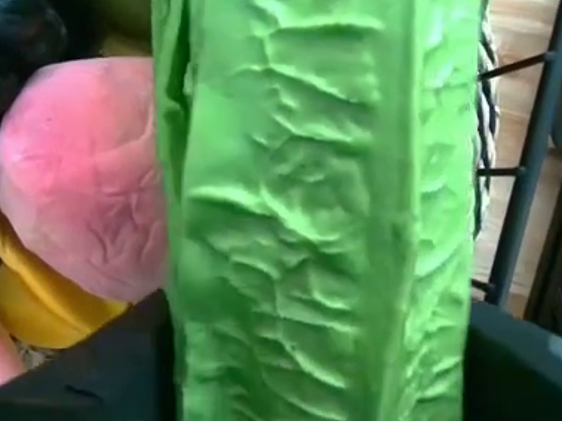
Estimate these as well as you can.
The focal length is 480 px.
Operator: distance from camera to pixel (107, 146), in mm?
Robot: 121
Operator: How far do you reckon the yellow banana seen at (45, 301) is from pixel (372, 148), in mm?
Robot: 130
Operator: Tell me how far into the scene pixel (390, 153) sits, measured from the camera. Use mm.
Robot: 63
Operator: What's the distance from my viewpoint to the yellow banana seen at (45, 301), in mm?
Robot: 152
Operator: From this vantage point, how far off is the long green ribbed vegetable seen at (312, 199), in mm?
Robot: 65
Operator: What's the distance from my viewpoint to pixel (240, 226), in mm?
Robot: 67
Operator: I want to know how far pixel (203, 252) is from the camera. Use mm.
Robot: 68
Operator: Please estimate how far pixel (251, 411) lies from the long green ribbed vegetable seen at (312, 199). Use mm.
Robot: 33
